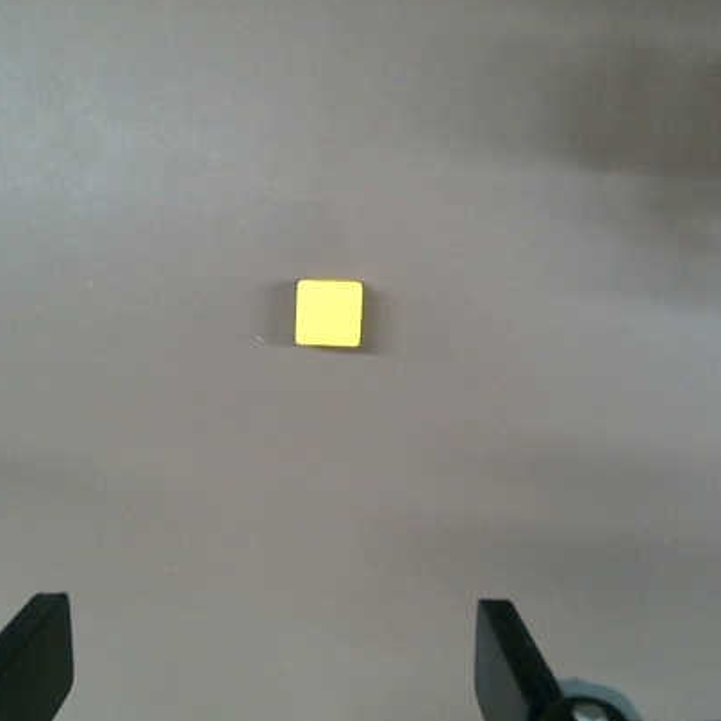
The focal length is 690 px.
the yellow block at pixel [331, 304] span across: 5 cm
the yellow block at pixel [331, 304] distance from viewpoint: 53 cm
